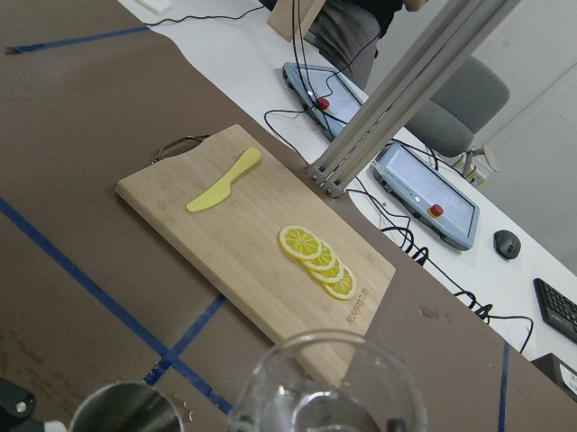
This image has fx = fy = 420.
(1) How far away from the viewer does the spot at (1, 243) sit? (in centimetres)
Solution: 37
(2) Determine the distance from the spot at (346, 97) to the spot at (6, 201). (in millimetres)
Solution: 897
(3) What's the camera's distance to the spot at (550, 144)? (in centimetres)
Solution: 224
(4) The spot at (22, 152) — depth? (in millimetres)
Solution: 440
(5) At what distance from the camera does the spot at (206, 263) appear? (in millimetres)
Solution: 453
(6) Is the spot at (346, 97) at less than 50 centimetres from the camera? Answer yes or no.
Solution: No.
